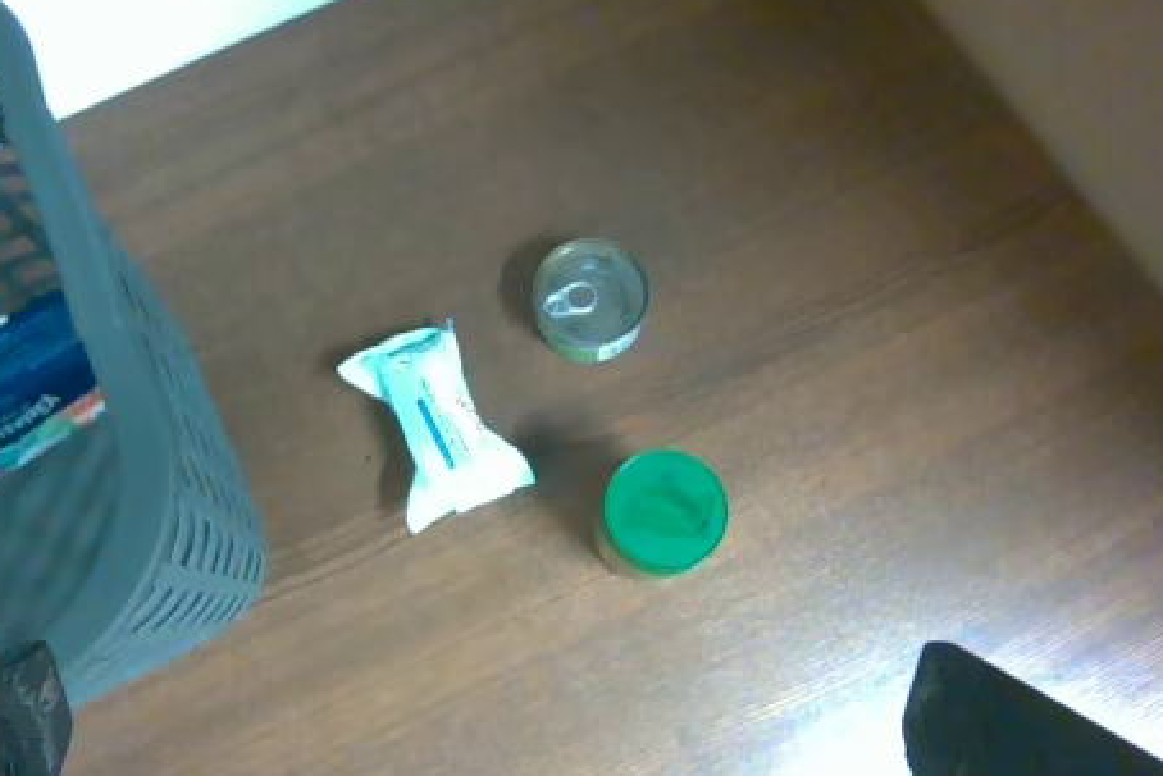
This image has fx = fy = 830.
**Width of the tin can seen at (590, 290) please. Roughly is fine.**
7 cm.

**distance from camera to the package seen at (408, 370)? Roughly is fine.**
53 cm.

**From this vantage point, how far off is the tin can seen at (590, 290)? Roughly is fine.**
54 cm.

